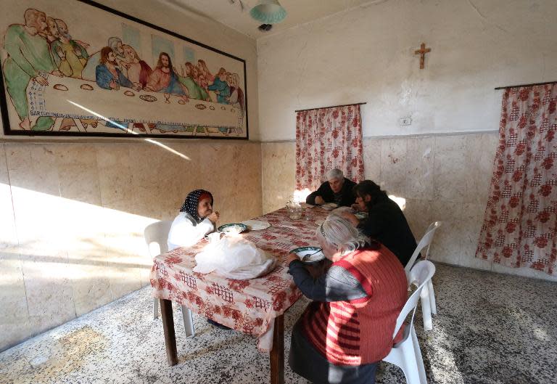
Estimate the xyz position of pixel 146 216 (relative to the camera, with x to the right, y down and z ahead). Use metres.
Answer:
(-1.43, 0.27, 2.99)

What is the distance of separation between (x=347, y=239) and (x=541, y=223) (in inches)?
109

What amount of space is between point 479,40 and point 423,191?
1.69m

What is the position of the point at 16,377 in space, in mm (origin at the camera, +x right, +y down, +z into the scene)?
(-1711, 1207, 1800)

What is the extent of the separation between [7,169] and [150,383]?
185 centimetres

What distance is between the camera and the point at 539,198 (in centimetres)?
276

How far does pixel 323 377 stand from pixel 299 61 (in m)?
3.98

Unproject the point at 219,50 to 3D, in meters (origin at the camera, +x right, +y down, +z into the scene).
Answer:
(-0.81, -1.93, 3.77)

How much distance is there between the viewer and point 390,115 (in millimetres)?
3457

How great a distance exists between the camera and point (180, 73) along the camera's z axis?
3.24 meters

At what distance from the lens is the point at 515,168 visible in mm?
2814

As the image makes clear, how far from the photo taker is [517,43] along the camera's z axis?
2752 millimetres

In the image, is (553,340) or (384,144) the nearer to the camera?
(553,340)

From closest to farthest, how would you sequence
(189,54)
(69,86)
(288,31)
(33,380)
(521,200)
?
(33,380), (69,86), (521,200), (189,54), (288,31)

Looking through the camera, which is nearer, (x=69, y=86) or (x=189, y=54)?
(x=69, y=86)

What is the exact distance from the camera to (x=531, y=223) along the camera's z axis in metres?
2.82

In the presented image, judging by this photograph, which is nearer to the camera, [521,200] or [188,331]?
[188,331]

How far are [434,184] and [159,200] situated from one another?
3198mm

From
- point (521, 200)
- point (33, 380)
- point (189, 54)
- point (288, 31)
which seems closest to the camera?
point (33, 380)

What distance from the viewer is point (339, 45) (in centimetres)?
373

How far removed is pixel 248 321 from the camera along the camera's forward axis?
130cm

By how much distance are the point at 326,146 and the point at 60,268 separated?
324 cm

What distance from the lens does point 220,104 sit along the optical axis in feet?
12.5
